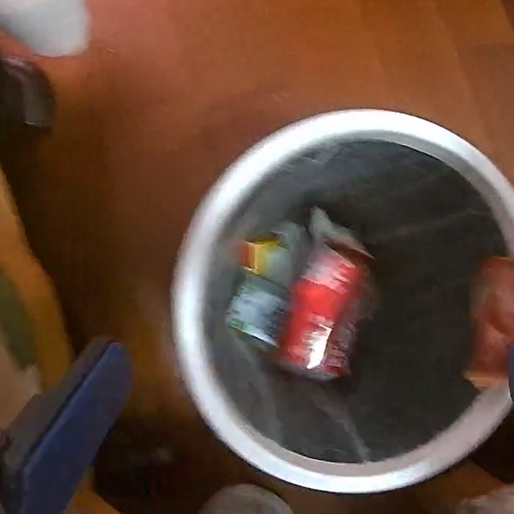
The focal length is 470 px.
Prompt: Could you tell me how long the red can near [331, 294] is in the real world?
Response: 126 millimeters

